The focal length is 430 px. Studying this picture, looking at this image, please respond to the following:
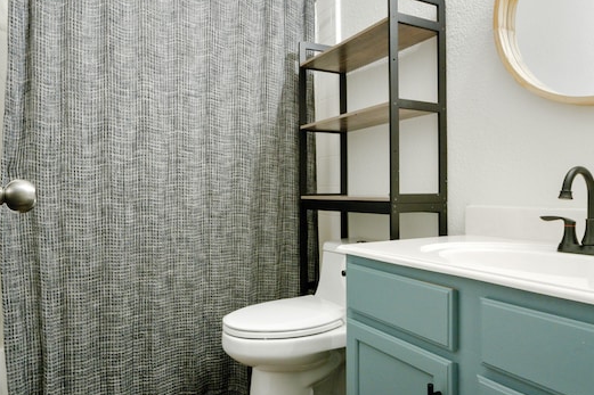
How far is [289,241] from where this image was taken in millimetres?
2210

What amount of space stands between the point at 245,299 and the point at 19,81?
134 cm

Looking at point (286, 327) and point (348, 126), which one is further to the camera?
point (348, 126)

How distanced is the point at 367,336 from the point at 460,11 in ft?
3.86

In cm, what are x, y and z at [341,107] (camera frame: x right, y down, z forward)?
(22, -45, 216)

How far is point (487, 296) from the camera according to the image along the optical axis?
86 cm

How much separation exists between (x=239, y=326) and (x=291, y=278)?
0.72 m

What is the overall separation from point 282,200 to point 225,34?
2.82 ft

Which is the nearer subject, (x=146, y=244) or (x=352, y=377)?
(x=352, y=377)

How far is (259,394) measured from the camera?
5.26 feet

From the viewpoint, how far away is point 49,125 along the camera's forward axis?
1683mm

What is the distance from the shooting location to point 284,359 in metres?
1.48

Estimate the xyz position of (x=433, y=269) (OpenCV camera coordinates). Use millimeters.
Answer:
(298, 157, 949)

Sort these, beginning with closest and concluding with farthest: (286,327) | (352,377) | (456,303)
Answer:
(456,303) < (352,377) < (286,327)

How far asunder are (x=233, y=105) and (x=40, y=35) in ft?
2.74

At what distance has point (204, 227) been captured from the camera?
2.00 metres

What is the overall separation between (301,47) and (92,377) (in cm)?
175

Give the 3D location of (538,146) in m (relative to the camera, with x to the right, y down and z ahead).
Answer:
(0.72, -0.15, 1.31)

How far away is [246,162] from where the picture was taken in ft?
6.88

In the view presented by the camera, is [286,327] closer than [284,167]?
Yes

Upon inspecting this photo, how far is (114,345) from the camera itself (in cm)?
180

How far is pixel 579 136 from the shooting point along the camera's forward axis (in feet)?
3.97

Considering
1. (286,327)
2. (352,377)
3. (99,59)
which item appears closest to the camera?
(352,377)
